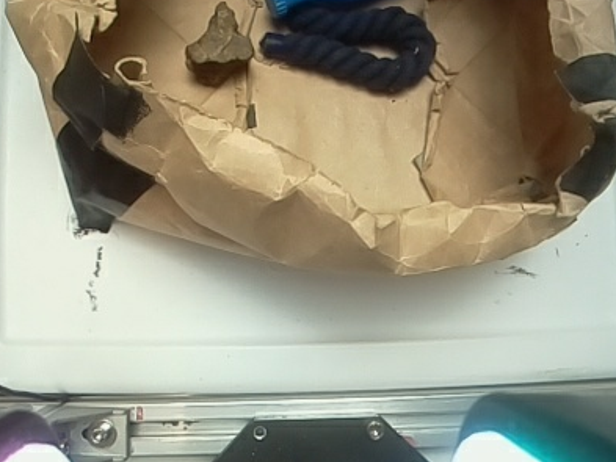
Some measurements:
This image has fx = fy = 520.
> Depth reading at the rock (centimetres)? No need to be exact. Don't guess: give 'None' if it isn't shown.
27cm
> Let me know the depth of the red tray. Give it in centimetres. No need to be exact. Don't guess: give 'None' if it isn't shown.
None
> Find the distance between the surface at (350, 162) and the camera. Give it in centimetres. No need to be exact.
30cm
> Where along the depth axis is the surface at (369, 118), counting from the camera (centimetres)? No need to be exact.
30cm
